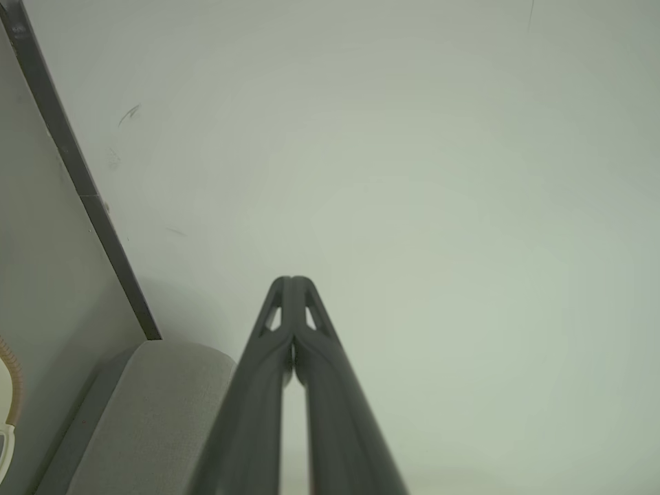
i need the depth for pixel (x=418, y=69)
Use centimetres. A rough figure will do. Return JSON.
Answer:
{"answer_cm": 47}
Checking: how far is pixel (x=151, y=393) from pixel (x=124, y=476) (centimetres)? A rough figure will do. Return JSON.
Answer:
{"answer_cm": 17}
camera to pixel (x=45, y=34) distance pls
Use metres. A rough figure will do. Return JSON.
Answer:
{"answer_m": 0.48}
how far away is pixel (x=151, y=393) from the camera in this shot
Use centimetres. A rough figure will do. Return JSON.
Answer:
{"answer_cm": 67}
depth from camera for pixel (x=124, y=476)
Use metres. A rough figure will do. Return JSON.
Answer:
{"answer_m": 0.52}
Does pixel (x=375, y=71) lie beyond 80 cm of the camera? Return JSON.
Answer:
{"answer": false}
